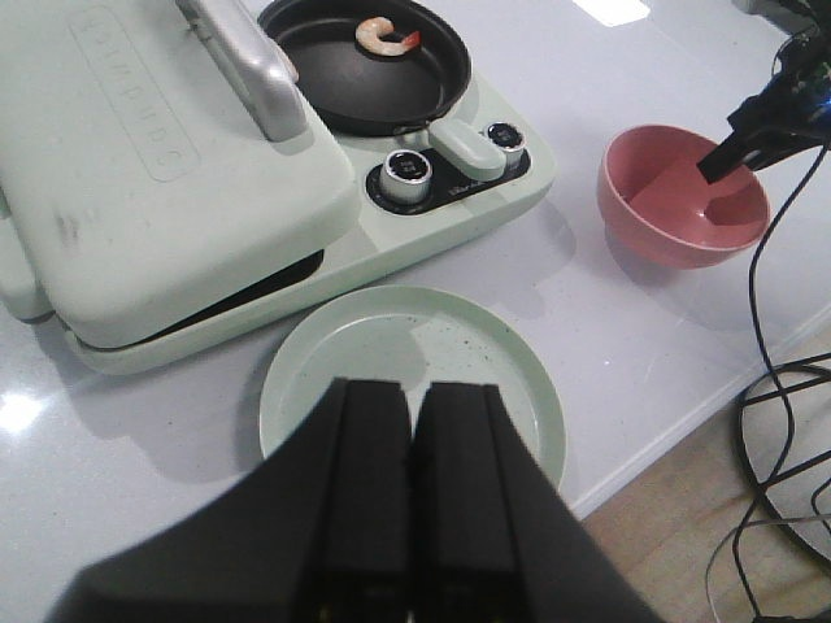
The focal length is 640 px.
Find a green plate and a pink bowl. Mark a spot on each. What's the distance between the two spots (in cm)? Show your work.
Green plate: pixel (410, 336), depth ≈ 43.2 cm
Pink bowl: pixel (679, 221), depth ≈ 53.7 cm
Gap in the image plane ≈ 24.1 cm
Depth gap = 53.7 − 43.2 = 10.5 cm
Distance = √(gap in the image plane² + depth gap²) = √(24.1² + 10.5²) = 26.3 cm
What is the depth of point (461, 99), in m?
0.504
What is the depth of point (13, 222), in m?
0.330
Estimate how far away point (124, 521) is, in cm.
34.0
